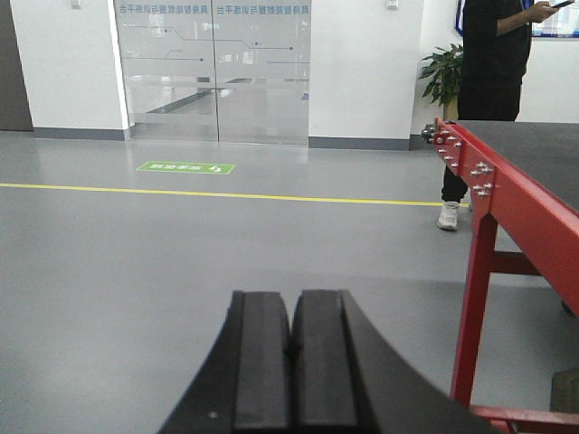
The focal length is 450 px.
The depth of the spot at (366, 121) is 162 inches.
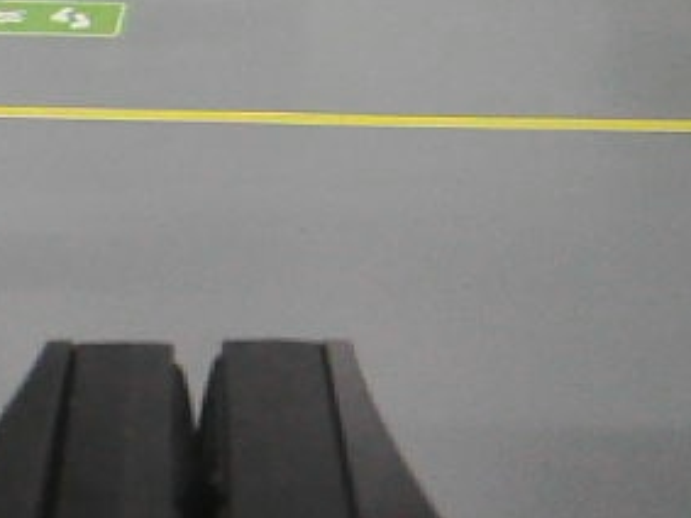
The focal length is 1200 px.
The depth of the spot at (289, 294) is 74 inches.
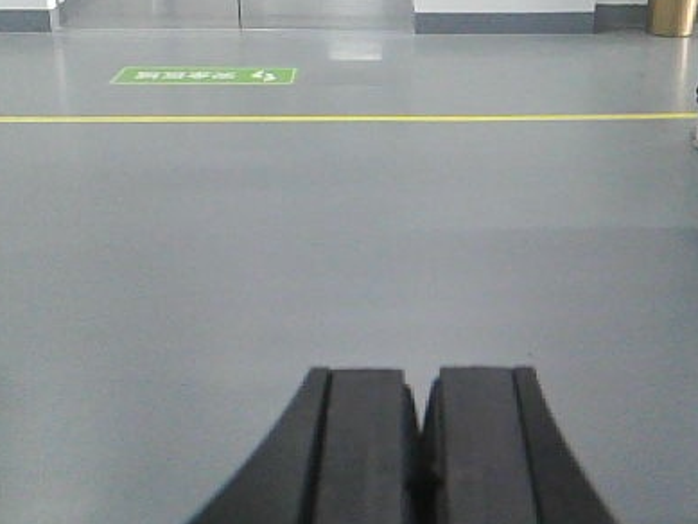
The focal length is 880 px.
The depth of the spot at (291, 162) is 112 inches.
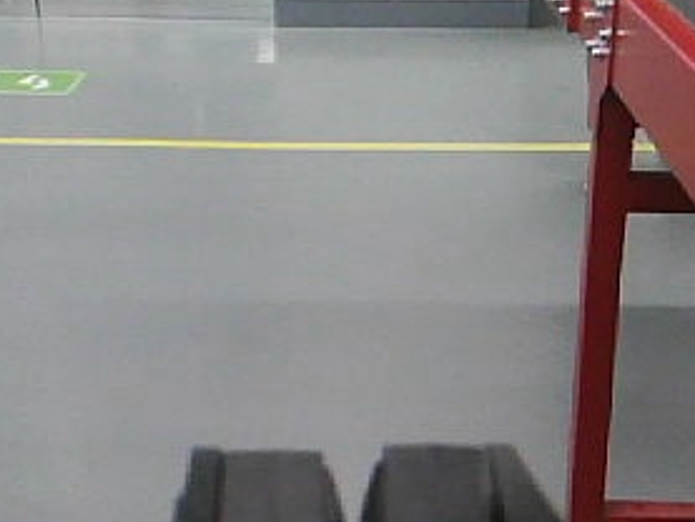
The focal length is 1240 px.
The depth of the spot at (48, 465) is 72 inches.
